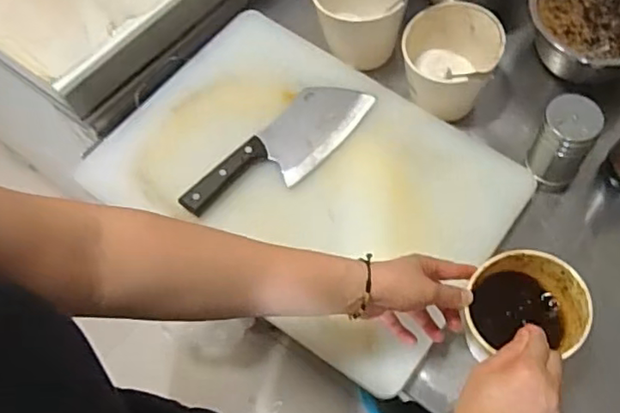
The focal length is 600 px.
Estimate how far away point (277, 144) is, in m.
0.680
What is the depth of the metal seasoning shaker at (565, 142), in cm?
67.9
